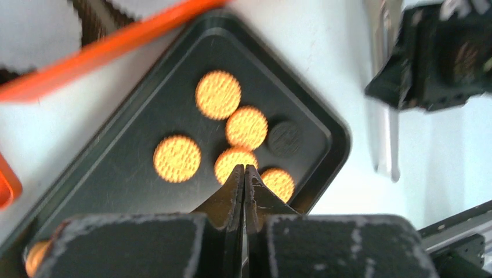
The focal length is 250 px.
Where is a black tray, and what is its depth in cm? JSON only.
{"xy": [109, 182], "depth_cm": 25.4}
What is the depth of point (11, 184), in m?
0.218
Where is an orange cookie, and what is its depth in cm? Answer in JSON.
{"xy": [176, 153], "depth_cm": 26.0}
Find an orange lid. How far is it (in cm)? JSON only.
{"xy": [11, 187], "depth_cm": 21.6}
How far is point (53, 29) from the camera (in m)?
0.209
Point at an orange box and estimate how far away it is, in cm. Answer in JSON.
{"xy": [35, 85], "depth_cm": 18.5}
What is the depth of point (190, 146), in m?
0.263
